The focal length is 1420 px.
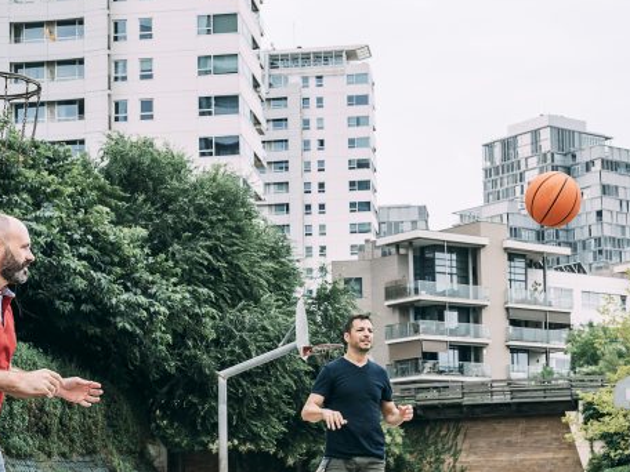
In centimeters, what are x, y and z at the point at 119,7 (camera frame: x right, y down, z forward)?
(-1053, -1232, 7620)

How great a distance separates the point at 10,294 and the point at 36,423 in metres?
26.0

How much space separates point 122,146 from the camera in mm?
44857

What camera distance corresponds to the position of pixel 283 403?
4122 cm

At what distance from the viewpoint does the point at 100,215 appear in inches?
1376

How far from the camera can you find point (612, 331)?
2186 inches

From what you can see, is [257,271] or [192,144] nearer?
[257,271]

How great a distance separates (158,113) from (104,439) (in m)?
41.6

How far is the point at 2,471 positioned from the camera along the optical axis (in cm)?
627

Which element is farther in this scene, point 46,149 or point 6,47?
point 6,47

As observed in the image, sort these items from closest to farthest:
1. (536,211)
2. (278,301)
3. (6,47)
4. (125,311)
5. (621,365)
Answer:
(536,211), (125,311), (278,301), (621,365), (6,47)

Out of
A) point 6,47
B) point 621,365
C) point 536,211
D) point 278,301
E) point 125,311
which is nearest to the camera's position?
point 536,211

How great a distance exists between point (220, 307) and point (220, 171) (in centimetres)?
544

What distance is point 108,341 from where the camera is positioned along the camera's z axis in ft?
117

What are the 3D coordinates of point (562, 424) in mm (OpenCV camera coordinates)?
(10017, 7622, 57388)

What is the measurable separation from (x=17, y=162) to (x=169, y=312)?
527 cm

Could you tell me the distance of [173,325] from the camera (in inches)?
1451

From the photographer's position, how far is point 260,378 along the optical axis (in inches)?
1602

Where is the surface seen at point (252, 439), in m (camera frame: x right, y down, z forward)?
(-1.80, 5.84, 40.52)

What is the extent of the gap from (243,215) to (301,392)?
19.2 ft

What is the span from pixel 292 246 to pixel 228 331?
895 cm

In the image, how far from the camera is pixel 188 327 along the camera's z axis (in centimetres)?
3816

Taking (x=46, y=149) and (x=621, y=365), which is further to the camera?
(x=621, y=365)
